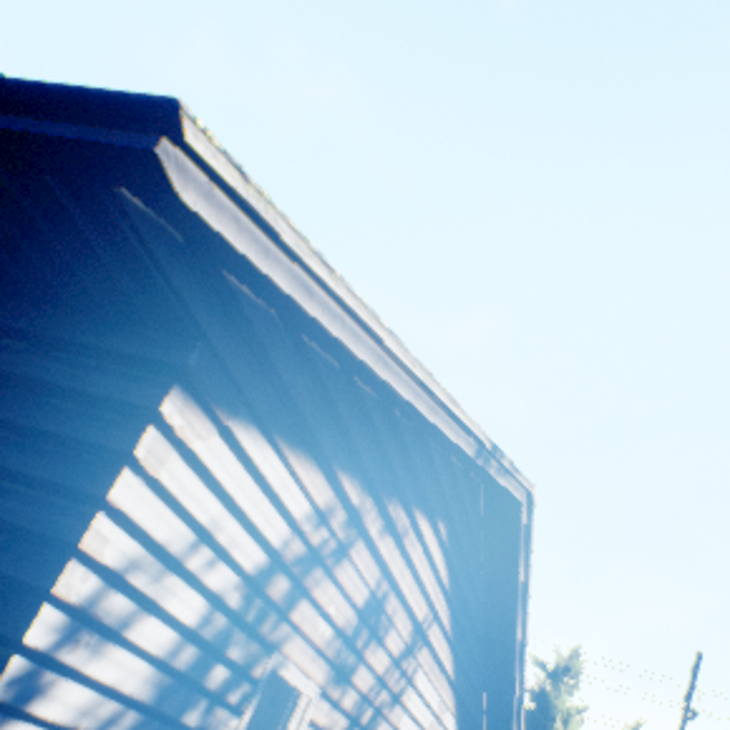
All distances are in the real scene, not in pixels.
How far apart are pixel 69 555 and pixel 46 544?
13 centimetres

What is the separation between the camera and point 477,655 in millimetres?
10448

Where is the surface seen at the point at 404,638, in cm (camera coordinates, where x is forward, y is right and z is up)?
(756, 38, -269)

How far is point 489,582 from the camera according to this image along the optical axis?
9.93m

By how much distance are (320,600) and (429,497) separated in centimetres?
202

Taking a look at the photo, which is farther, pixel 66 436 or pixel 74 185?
pixel 66 436

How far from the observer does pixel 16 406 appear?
4.14m

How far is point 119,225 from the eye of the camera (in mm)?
3622

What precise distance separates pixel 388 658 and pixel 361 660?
27.7 inches

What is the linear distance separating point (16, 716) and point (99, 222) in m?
2.07

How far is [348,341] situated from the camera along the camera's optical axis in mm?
4328

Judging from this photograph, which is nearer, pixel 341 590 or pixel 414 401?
pixel 414 401

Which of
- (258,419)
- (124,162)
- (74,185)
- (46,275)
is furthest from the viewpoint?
(258,419)

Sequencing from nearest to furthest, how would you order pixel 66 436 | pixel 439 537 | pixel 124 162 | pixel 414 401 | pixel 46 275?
pixel 124 162 < pixel 66 436 < pixel 46 275 < pixel 414 401 < pixel 439 537

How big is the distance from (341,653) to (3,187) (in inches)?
161

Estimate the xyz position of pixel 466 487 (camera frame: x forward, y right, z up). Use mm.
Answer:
(8505, 1104, -1341)

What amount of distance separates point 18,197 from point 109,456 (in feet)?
3.67

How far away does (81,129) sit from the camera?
307 cm

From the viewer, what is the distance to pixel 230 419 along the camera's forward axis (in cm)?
441

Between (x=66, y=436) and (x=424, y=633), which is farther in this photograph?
(x=424, y=633)

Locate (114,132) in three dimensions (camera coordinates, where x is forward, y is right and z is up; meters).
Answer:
(3.02, -0.80, 0.72)

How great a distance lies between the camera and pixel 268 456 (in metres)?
4.80

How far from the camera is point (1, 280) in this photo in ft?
14.8
